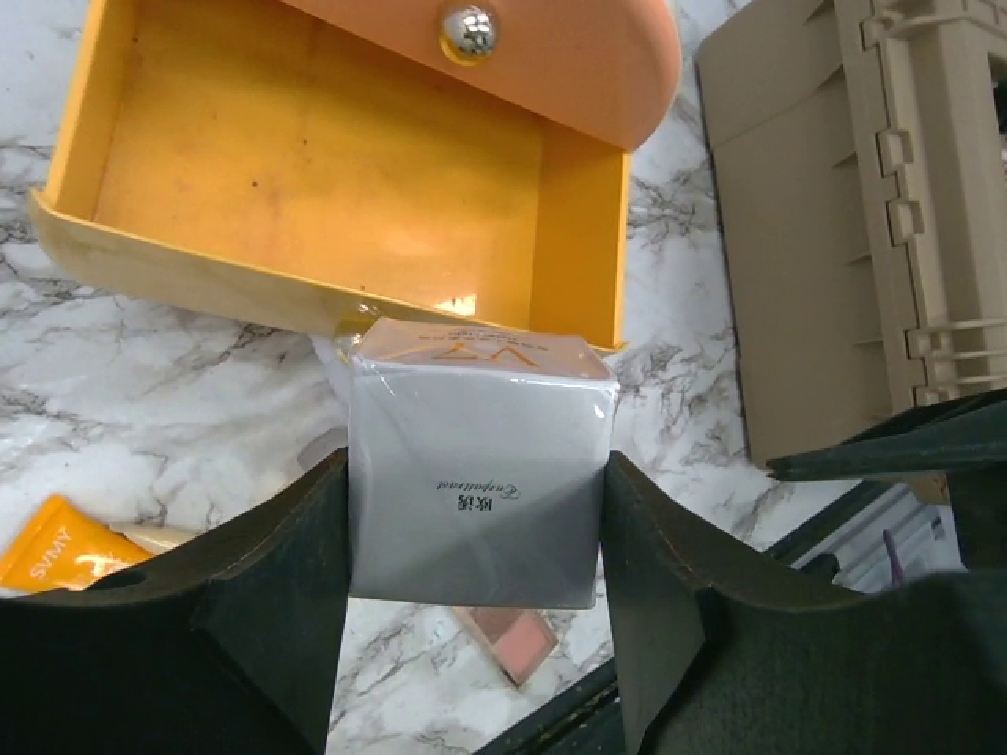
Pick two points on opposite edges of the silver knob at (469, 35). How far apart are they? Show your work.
True size ≈ 1.9 cm
Edge pixels: (441, 35), (497, 35)
Size in the image = 497 - 441 = 56 px
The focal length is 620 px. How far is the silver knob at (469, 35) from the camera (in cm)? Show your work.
Depth = focal length * true size / size in the image = 620 * 1.9 / 56 = 21.0 cm
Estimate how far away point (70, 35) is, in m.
0.33
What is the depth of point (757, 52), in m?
0.52
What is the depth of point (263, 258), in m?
0.27
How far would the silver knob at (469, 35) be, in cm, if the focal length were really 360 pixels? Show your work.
Depth = focal length * true size / size in the image = 360 * 1.9 / 56 = 12.2 cm
